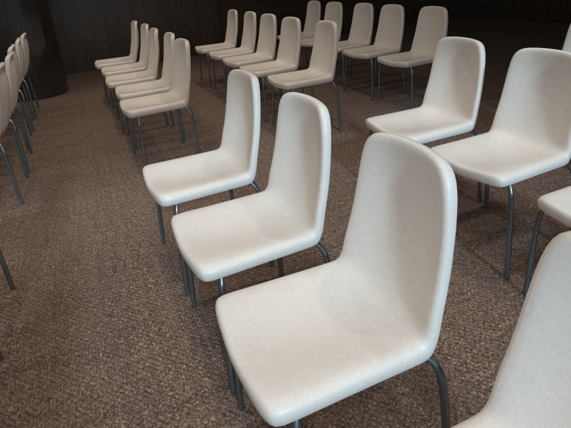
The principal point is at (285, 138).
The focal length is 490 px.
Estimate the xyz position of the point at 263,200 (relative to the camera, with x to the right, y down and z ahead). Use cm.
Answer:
(-9, 25, 196)

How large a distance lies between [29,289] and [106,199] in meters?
0.95

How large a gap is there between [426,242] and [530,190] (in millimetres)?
1967

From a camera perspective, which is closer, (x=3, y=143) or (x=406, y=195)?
(x=406, y=195)

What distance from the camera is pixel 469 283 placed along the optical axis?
2099 millimetres

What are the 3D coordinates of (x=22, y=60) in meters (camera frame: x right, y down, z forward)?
(-2.58, -0.77, 4.79)

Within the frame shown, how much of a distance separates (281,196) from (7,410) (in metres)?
1.19

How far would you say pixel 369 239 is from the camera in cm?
143

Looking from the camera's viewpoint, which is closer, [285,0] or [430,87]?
[430,87]

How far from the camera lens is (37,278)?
2397 millimetres

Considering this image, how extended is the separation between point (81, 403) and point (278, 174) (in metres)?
1.05

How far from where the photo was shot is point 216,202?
9.99ft

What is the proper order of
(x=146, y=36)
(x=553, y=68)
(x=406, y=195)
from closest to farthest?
(x=406, y=195) < (x=553, y=68) < (x=146, y=36)

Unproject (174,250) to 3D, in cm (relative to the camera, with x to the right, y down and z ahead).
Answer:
(-58, 58, 254)

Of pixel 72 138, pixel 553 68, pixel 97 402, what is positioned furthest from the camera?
pixel 72 138

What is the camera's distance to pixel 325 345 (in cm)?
120

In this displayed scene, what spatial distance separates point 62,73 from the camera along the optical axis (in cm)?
650

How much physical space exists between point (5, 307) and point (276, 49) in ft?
22.6

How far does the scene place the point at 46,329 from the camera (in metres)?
2.03

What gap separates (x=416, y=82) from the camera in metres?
5.54

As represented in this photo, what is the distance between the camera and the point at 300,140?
6.10 feet

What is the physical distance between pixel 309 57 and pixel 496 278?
582 cm

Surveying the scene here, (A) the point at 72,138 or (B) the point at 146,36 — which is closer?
(A) the point at 72,138
